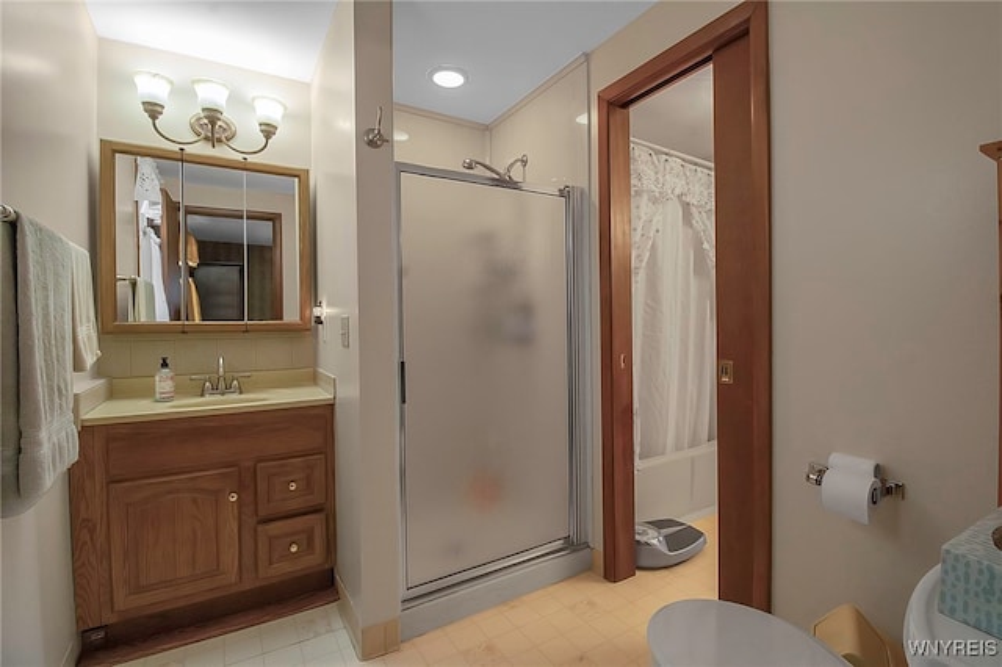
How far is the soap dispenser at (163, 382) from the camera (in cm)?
205.1
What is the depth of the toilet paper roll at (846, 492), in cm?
121.3
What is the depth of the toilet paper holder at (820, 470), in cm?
125.7
